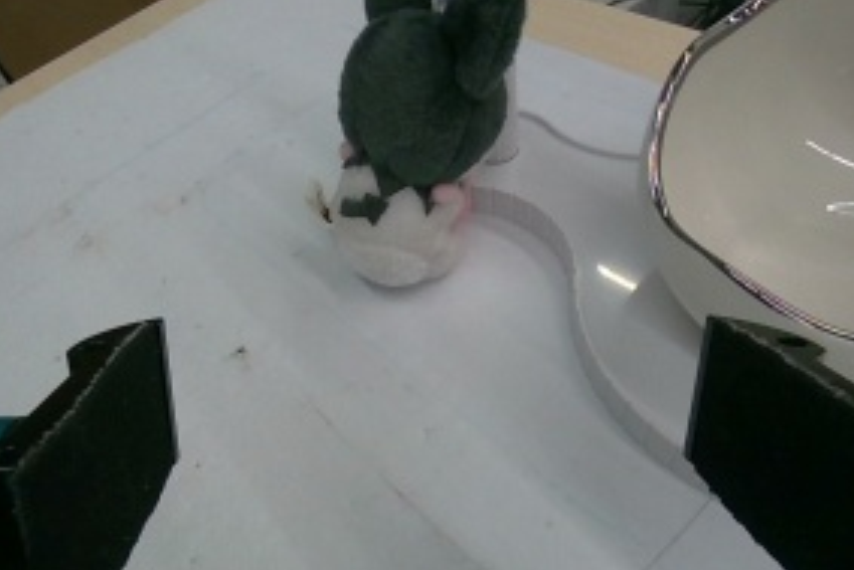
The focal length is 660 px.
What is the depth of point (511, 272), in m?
0.270
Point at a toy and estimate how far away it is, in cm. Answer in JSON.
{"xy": [430, 55], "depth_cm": 21.5}
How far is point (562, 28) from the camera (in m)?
0.387
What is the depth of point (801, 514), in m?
0.079
